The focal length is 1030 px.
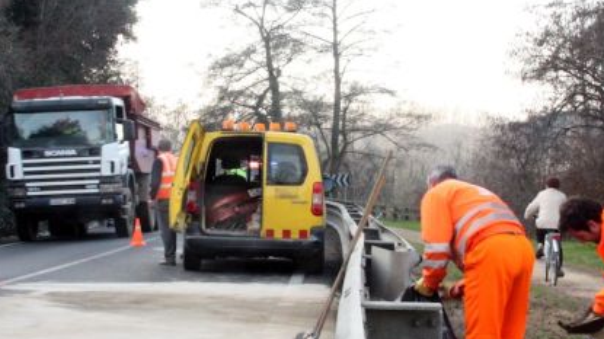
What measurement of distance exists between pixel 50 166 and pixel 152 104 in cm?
1929

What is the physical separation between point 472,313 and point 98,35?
29.5m

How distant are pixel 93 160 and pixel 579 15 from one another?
10.5 m

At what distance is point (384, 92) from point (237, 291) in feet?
112

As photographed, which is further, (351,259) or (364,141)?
(364,141)

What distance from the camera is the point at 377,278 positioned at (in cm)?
849

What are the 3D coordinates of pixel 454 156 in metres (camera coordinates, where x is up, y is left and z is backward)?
(0.63, -7.54, -51.45)

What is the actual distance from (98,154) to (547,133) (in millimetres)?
10750

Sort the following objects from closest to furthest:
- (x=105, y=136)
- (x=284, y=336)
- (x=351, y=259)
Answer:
(x=351, y=259) < (x=284, y=336) < (x=105, y=136)

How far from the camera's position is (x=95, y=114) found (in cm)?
2266

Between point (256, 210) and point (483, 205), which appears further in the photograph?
point (256, 210)

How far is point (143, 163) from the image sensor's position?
88.0 ft

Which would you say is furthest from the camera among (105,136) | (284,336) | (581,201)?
(105,136)

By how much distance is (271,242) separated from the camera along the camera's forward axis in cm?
1371

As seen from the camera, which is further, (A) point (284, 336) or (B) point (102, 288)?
(B) point (102, 288)

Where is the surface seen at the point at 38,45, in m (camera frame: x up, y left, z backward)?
(3.72, 7.92, -30.92)

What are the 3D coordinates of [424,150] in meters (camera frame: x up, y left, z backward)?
(0.81, -5.27, -44.90)

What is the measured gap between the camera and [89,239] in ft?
80.9

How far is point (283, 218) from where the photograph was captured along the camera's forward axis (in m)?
13.8

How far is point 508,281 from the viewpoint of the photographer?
5.54 metres

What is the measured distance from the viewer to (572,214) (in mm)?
5359

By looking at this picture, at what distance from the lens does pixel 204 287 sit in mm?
12327

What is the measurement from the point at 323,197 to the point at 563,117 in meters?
12.2
